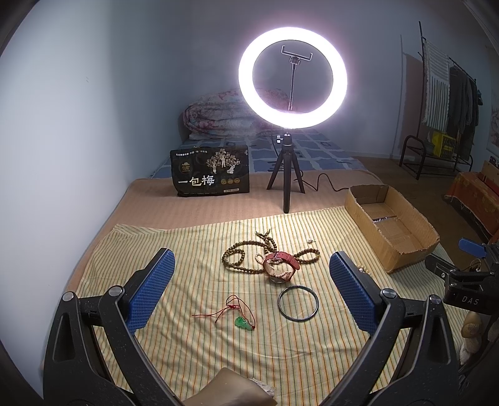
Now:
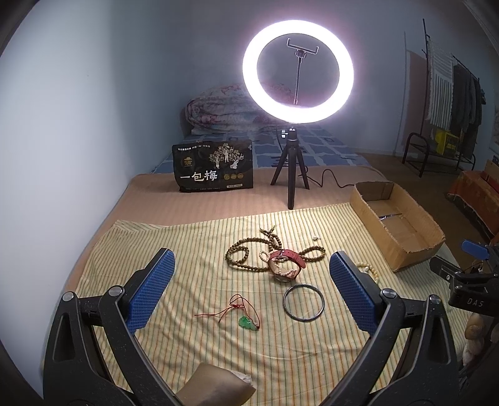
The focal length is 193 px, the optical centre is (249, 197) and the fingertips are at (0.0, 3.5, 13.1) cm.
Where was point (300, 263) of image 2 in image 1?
[294, 265]
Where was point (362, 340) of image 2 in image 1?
[356, 339]
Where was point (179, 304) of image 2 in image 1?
[177, 305]
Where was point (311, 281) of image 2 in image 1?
[306, 283]
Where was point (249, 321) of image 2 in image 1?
[245, 321]
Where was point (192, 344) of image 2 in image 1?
[190, 344]
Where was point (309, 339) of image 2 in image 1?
[303, 339]
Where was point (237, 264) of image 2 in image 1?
[233, 266]
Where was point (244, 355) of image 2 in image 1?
[240, 355]
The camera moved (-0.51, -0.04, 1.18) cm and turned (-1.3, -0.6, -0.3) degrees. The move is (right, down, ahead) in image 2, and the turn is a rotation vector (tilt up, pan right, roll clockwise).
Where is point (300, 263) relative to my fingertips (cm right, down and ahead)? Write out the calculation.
In image 1: (294, 265)
Lens distortion: small
Corrected for the turn = (294, 265) rotated by (1.3, 0.6, 0.3) degrees = (295, 261)
Parallax in x = 295 − 300 = -5 px, too small to triangulate
Estimated depth ≈ 29.5 cm
Right of the camera ≈ 8.3 cm
Down from the camera ≈ 10.9 cm
Offset = (right, down, depth) − fingertips = (8.3, 10.9, 29.5) − (0.0, 3.5, 13.1) = (8.3, 7.4, 16.4) cm
Would the fingertips close on that exact spot? no
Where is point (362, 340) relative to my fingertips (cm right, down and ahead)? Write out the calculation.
In image 1: (356, 339)
Lens distortion: too large to triangulate
Estimated depth ≈ 19.8 cm
Right of the camera ≈ 17.6 cm
Down from the camera ≈ 22.3 cm
Offset = (right, down, depth) − fingertips = (17.6, 22.3, 19.8) − (0.0, 3.5, 13.1) = (17.6, 18.8, 6.7) cm
Would the fingertips close on that exact spot? no
